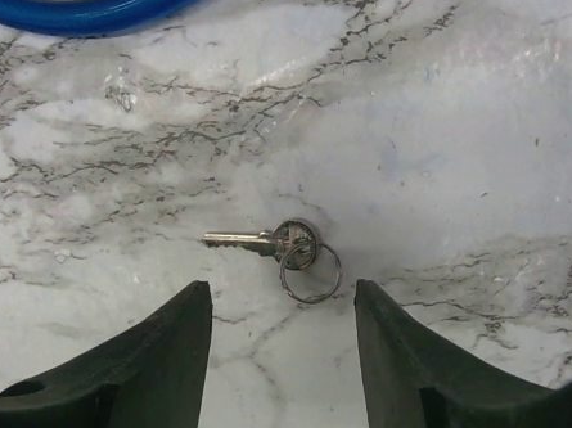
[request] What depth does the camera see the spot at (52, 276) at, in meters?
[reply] 0.21 m.
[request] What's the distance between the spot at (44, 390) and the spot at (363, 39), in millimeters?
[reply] 142 mm.
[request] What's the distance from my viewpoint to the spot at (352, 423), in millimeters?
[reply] 198 mm.
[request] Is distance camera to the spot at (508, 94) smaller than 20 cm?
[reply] Yes.
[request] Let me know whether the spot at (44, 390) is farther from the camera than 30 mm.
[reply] Yes.
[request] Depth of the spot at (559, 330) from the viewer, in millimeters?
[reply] 177 mm.
